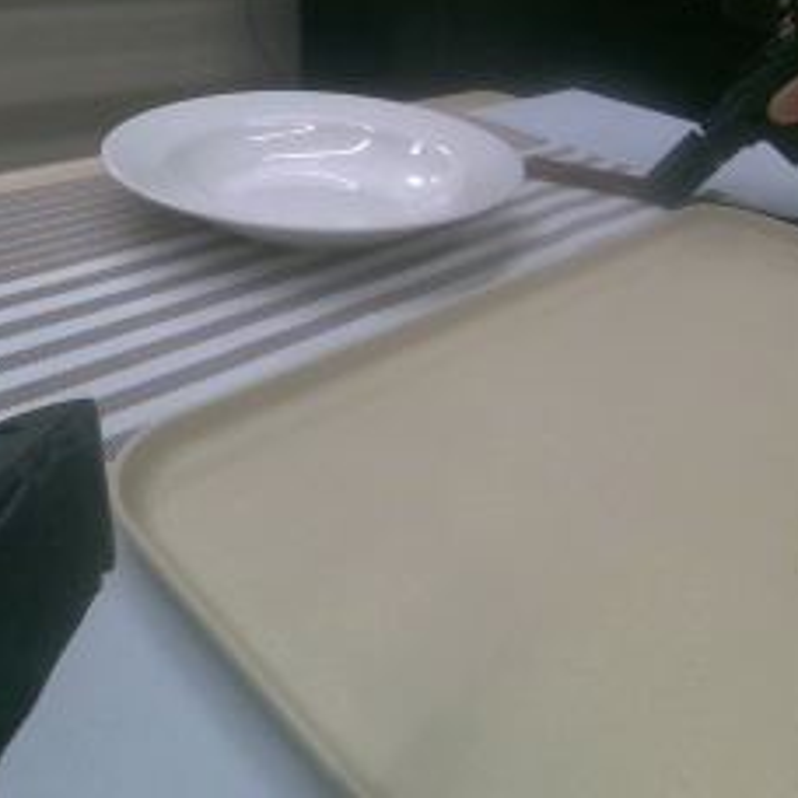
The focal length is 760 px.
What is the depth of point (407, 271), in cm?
36.0
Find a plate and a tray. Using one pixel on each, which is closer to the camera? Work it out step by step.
Plate: at (313, 159), depth ≈ 45.0 cm
Tray: at (628, 484), depth ≈ 24.0 cm
Depths: 24.0 < 45.0
Answer: tray
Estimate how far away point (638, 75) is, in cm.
107.5
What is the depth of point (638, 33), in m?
1.065
